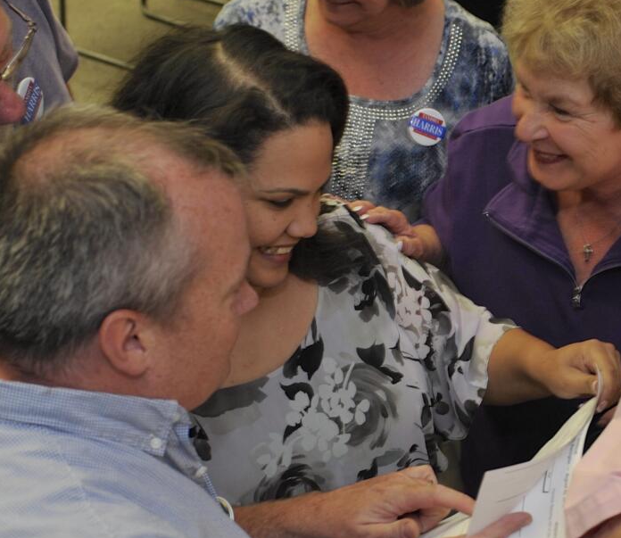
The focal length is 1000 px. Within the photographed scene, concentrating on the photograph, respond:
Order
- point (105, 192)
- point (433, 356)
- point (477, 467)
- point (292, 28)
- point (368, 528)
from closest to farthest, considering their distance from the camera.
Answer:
point (105, 192), point (368, 528), point (433, 356), point (477, 467), point (292, 28)

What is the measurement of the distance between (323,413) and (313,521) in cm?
18

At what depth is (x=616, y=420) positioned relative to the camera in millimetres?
1197

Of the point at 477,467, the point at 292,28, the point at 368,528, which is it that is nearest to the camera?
the point at 368,528

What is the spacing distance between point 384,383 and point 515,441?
1.65 ft

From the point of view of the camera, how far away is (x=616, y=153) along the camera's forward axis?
5.64ft

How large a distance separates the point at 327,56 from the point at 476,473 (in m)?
1.03

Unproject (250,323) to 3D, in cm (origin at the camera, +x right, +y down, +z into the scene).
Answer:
(-9, 8, 151)

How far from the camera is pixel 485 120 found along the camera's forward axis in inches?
77.0

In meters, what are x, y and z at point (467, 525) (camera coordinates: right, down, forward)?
(0.21, 0.34, 1.32)

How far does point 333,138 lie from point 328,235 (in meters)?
0.16

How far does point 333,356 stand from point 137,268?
551 millimetres

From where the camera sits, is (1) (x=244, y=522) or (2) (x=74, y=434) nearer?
(2) (x=74, y=434)

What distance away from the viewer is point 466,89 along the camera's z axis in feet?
7.79

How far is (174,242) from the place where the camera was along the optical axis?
1.07 meters

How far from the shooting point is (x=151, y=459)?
1.09m

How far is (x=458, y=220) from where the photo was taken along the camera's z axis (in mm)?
1951

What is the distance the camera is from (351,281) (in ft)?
5.25

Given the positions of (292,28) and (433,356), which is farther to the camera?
(292,28)

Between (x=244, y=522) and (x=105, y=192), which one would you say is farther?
(x=244, y=522)

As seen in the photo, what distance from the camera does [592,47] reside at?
168cm

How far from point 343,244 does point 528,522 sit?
0.57 m

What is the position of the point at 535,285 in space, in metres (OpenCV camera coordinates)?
(0.41, 0.03, 1.83)
